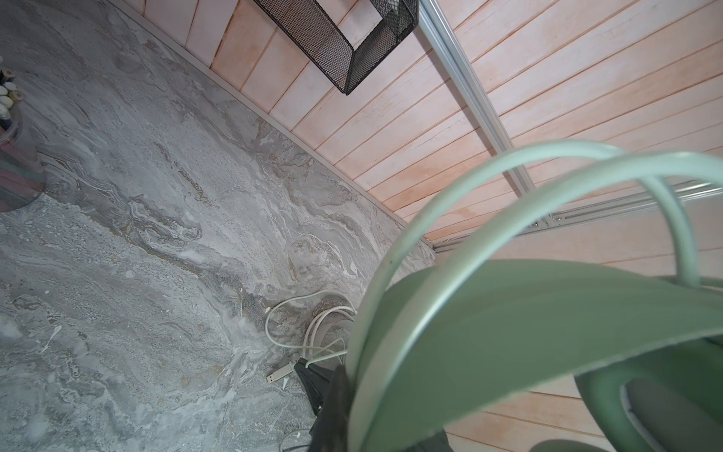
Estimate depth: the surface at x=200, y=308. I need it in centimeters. 41.4
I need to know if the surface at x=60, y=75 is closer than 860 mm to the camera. Yep.
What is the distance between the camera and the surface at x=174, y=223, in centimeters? 41.4
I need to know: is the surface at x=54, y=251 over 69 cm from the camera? Nope.
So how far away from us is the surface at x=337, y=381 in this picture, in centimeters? 8.2
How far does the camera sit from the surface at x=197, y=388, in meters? 0.387
